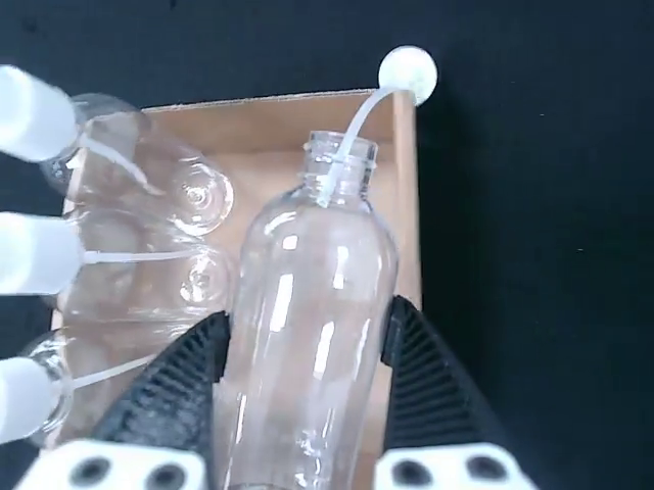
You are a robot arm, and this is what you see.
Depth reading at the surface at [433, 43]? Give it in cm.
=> 22.4 cm
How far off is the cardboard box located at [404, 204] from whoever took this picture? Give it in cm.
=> 16.5 cm
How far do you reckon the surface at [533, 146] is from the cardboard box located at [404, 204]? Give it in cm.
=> 8.5 cm
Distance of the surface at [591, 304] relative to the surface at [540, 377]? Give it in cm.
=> 3.8 cm
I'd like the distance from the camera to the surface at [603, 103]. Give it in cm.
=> 20.5 cm
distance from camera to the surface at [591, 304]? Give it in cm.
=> 19.9 cm
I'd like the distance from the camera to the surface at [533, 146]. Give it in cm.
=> 21.0 cm
